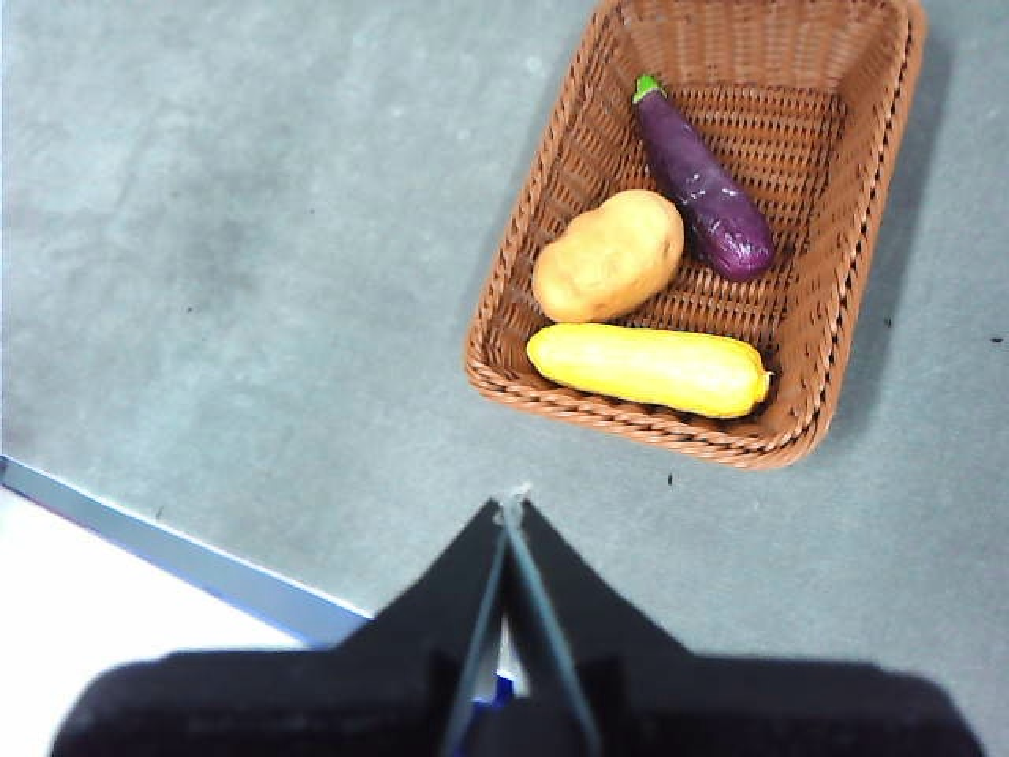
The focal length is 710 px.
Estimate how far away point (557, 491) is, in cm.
41.9
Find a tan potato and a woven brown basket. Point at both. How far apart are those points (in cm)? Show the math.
Tan potato: at (610, 254), depth ≈ 38.1 cm
Woven brown basket: at (505, 302), depth ≈ 40.3 cm
Difference in the image plane ≈ 6.2 cm
Depth difference = 40.3 - 38.1 = 2.2 cm
Total distance = √(difference in the image plane² + depth difference²) = √(6.2² + 2.2²) = 6.6 cm
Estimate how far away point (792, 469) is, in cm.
38.4
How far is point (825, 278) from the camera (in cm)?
36.4
